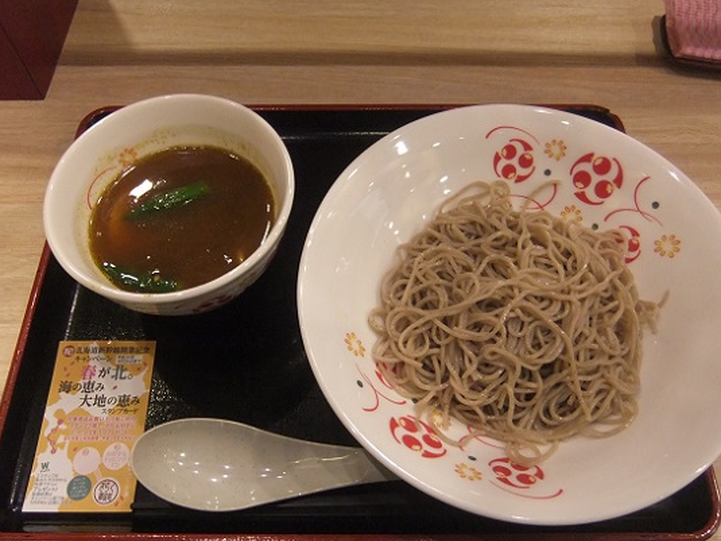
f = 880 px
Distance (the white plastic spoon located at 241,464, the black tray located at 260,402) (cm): 4.0
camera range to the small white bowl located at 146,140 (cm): 48.4
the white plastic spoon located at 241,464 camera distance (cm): 44.5
